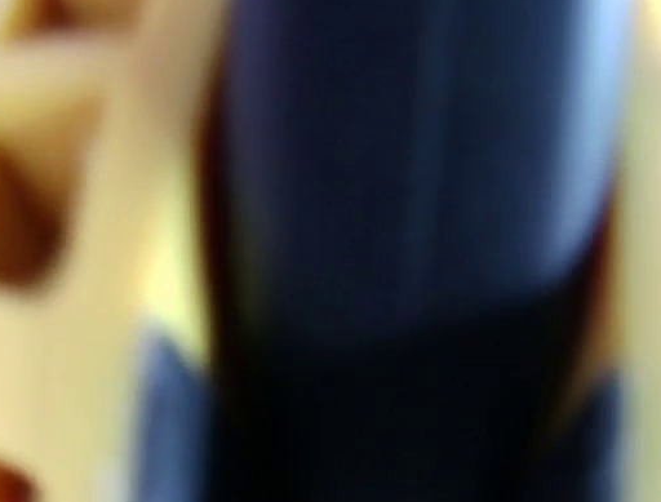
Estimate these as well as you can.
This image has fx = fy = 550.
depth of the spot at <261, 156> about 1.3 inches
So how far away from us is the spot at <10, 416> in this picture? about 1.2 inches
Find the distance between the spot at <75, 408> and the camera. about 1.2 inches
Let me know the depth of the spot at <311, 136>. about 1.2 inches
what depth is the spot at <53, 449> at about 1.1 inches
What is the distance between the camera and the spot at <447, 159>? about 1.2 inches
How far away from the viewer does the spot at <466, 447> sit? about 1.6 inches
